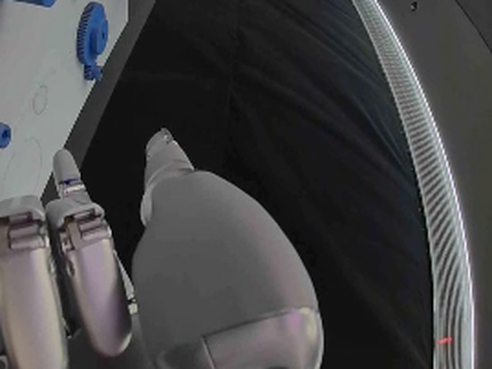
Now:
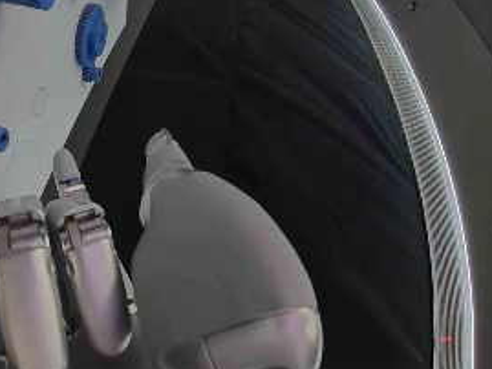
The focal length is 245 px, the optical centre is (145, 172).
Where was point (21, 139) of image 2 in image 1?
[22, 137]
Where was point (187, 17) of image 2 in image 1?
[188, 16]
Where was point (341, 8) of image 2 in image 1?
[341, 7]
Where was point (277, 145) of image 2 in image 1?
[277, 144]
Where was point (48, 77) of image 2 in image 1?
[50, 75]
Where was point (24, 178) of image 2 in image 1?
[25, 175]
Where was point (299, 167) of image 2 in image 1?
[299, 166]
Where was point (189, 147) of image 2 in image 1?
[189, 146]
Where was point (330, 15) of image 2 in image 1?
[330, 15]
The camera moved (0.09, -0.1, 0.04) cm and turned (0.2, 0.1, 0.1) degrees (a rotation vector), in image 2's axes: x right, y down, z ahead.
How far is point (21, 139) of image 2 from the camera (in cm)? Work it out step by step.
In image 1: (22, 137)
Lens distortion: too large to triangulate
Depth by eye ≈ 19.9 cm
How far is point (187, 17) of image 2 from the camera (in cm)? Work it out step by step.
In image 1: (188, 16)
Lens distortion: too large to triangulate
Depth by eye ≈ 106.9 cm
